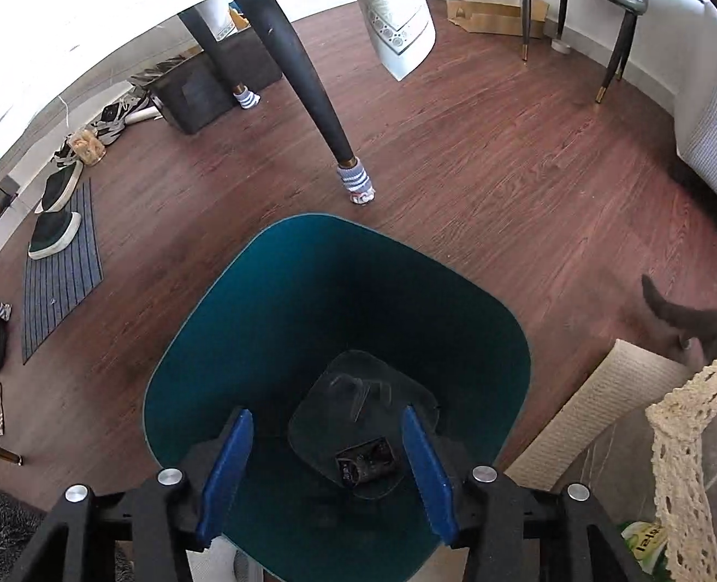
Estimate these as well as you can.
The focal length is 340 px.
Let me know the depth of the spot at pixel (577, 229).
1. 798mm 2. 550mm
2. 550mm
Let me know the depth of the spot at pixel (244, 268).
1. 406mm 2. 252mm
2. 252mm
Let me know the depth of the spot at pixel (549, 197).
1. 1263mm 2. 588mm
2. 588mm
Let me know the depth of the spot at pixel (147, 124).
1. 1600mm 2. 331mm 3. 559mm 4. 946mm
4. 946mm
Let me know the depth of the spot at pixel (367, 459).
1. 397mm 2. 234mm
1. 397mm
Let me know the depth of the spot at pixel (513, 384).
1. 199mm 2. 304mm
1. 199mm
